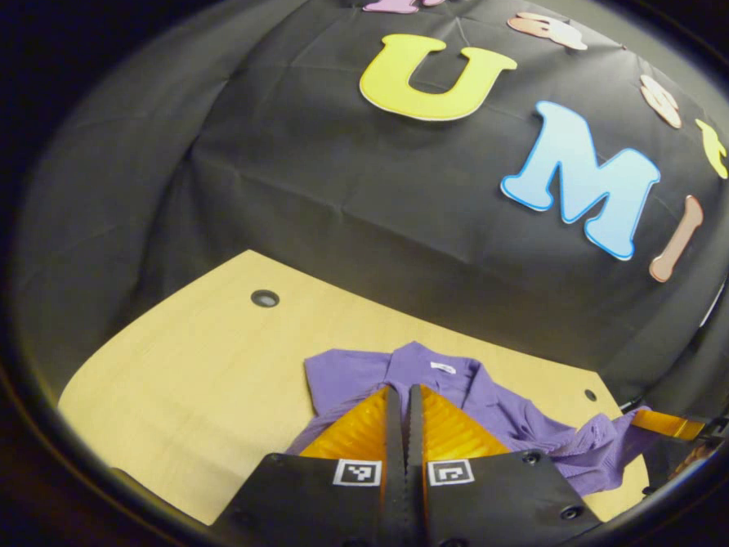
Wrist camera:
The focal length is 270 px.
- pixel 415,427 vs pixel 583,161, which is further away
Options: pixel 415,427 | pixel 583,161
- pixel 583,161
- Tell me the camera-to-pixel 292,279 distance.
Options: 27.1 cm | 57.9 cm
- 57.9 cm
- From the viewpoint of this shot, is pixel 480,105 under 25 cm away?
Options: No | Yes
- No
